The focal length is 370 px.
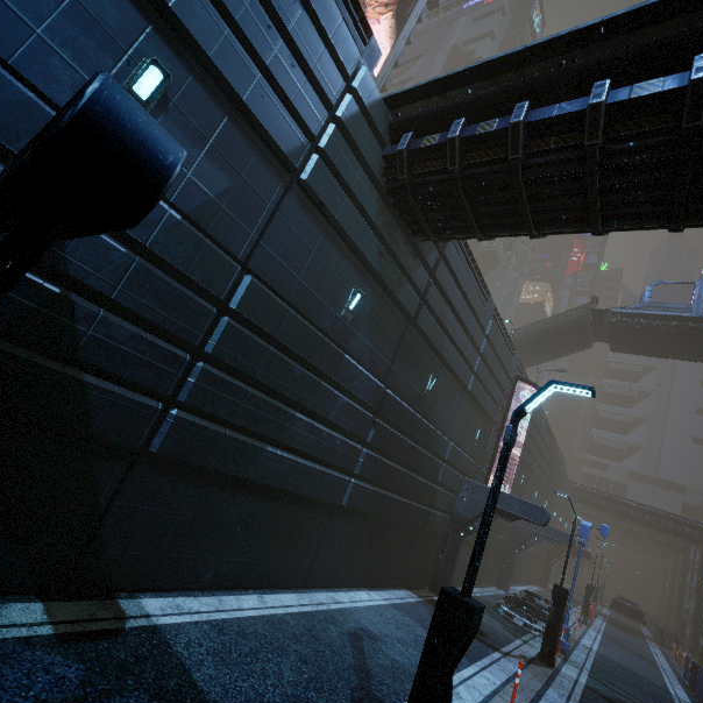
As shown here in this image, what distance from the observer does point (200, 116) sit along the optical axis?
20.1ft

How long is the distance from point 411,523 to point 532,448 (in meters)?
17.5

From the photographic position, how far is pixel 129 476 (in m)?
6.13

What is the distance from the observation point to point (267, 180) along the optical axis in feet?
24.0

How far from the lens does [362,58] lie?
914 centimetres

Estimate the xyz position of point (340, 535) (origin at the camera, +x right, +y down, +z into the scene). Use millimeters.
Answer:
(-331, 5395, 10998)

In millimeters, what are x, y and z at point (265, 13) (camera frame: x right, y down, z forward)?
(-1578, -6227, 6714)

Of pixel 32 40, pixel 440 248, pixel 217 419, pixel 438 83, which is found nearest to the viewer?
pixel 32 40

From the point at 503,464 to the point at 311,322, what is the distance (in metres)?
5.27

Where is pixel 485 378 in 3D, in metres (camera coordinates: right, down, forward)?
(6.42, 1.30, 17.97)

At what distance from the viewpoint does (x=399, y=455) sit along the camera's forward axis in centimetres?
1259

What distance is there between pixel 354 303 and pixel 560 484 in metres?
40.9

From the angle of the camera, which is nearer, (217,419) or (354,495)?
(217,419)

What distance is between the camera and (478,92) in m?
8.28

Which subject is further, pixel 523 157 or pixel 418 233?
pixel 418 233

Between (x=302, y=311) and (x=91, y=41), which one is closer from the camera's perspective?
(x=91, y=41)

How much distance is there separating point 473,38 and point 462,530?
72310mm

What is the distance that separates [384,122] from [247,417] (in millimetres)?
8039

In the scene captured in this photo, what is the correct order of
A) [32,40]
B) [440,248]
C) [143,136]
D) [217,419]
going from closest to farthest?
[143,136] → [32,40] → [217,419] → [440,248]

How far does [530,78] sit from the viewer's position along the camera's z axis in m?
7.48

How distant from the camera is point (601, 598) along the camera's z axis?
47510 mm

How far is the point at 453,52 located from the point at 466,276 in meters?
64.5

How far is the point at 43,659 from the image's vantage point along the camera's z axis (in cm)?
442
